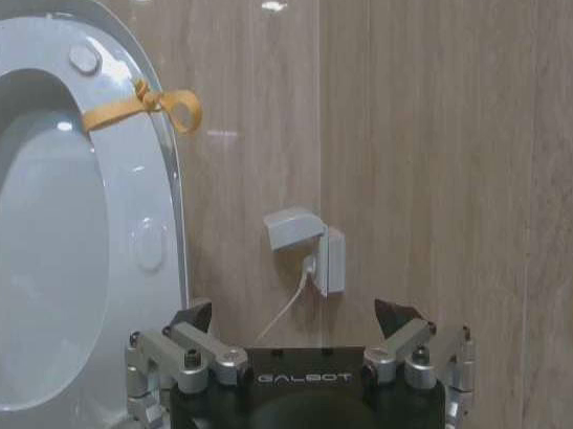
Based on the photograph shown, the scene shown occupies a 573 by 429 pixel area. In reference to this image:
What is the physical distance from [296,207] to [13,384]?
52.1cm

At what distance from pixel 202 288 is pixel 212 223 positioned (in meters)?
0.111

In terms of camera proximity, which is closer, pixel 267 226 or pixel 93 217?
pixel 93 217

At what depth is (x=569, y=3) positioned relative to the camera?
0.956 feet

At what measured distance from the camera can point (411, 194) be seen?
53.4 centimetres

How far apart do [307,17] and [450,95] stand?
45.4 centimetres

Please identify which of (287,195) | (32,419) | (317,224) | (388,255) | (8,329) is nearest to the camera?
(32,419)

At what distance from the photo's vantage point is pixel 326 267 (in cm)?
70.5

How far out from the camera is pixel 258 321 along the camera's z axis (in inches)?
30.37

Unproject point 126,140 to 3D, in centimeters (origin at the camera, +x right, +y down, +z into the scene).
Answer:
(-19.9, -6.9, 41.4)

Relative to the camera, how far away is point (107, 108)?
416mm

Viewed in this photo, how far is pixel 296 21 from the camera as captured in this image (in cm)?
78.8

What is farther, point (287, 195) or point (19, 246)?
point (287, 195)

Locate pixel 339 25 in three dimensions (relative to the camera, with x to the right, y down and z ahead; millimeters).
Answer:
(119, -315, 746)

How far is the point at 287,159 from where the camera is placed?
2.573ft

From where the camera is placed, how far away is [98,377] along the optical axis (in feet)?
1.199

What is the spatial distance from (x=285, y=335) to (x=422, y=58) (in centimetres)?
51.6

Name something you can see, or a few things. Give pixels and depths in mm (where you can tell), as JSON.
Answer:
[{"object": "lid", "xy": [148, 234], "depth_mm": 394}, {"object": "small grey wall box", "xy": [309, 248]}]
